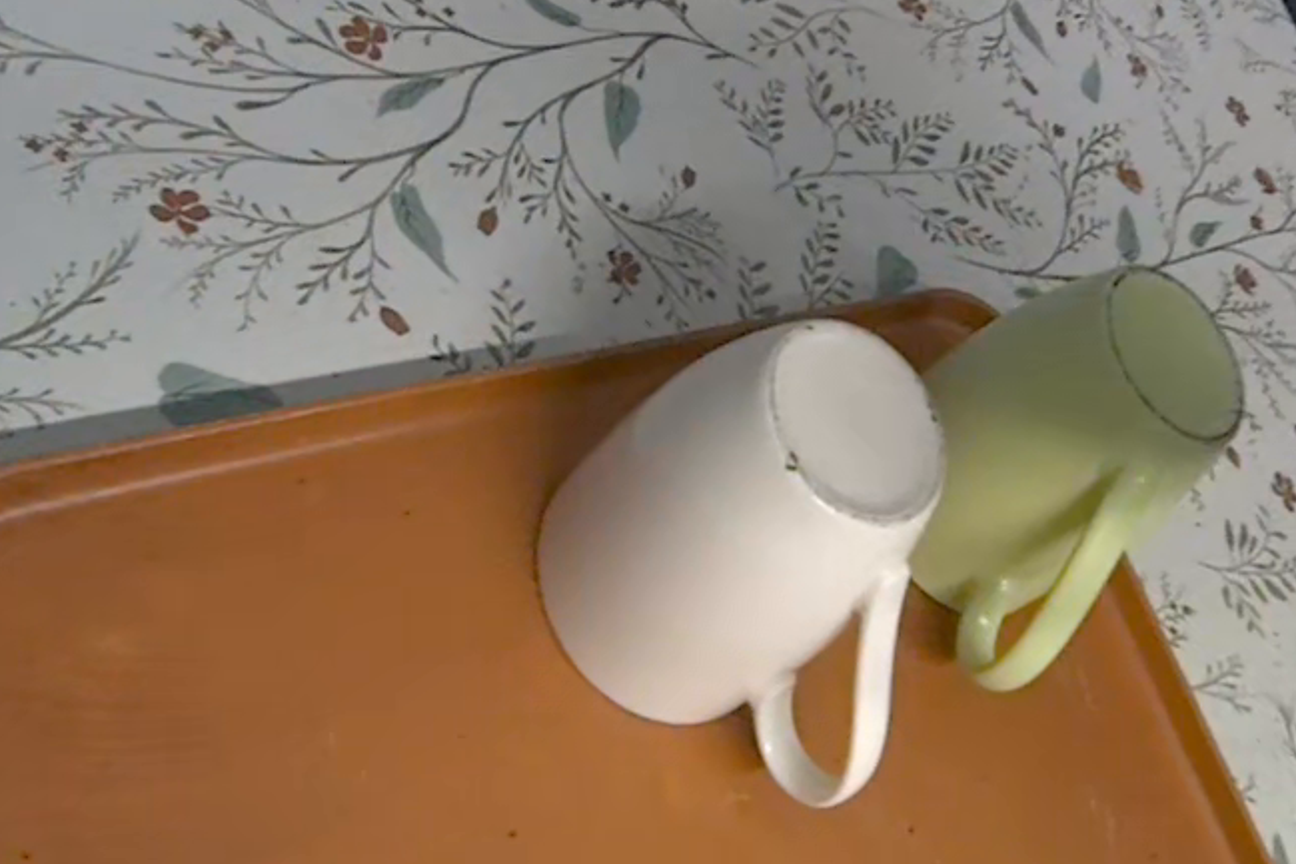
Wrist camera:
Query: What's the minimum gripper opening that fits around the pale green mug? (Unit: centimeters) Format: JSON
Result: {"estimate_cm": 8.3}
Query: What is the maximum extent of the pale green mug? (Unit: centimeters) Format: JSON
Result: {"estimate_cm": 12.1}
